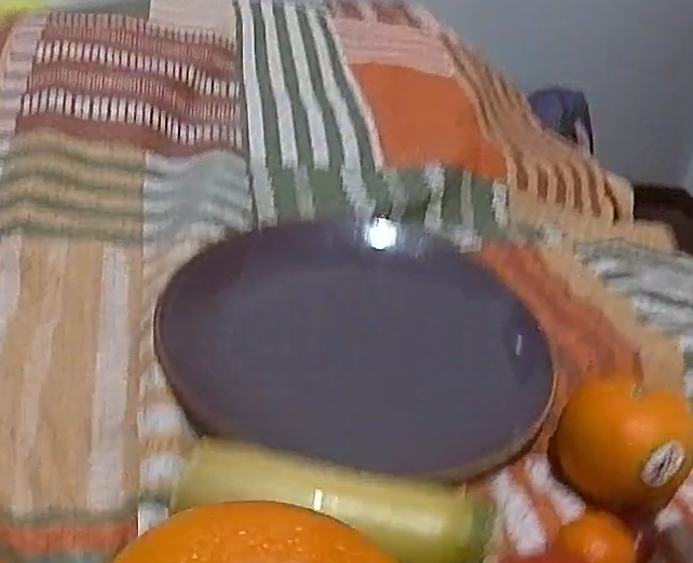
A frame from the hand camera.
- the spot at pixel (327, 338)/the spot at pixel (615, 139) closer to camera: The spot at pixel (327, 338)
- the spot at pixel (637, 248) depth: 0.472 m
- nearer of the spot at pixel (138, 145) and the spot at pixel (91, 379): The spot at pixel (91, 379)
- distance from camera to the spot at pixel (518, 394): 0.300 m
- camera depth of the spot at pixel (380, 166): 0.513 m
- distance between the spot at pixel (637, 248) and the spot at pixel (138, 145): 0.371 m
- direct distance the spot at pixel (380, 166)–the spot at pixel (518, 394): 0.260 m
